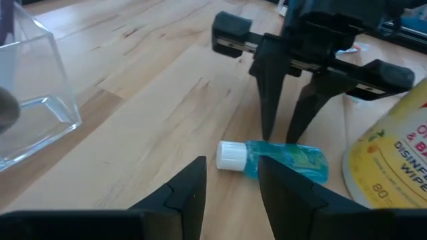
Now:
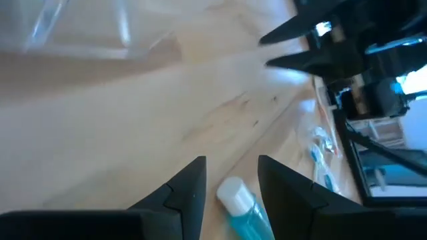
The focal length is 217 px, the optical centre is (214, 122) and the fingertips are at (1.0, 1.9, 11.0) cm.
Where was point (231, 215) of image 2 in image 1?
[241, 171]
